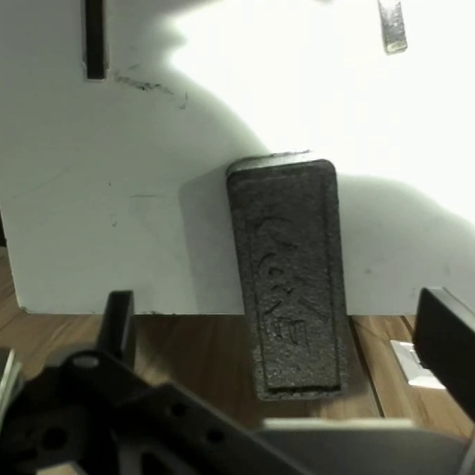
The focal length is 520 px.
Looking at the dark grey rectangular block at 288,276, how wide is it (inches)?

1.9

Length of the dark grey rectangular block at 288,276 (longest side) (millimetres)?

129

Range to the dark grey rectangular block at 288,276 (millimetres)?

255

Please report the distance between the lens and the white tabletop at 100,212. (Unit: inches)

11.4

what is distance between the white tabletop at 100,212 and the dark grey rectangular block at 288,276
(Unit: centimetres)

11.0

